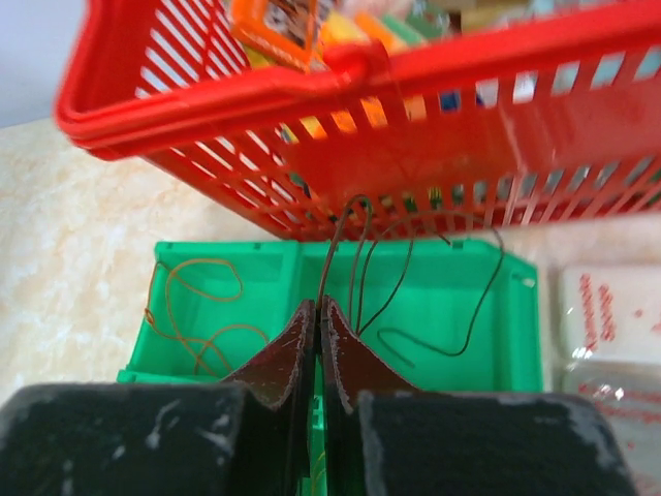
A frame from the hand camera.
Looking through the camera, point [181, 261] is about 14.0 inches away.
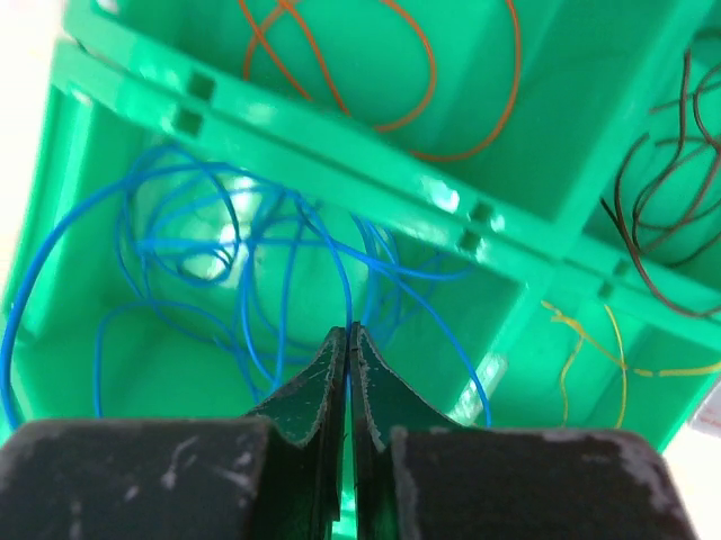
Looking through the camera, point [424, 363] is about 7.5 inches away.
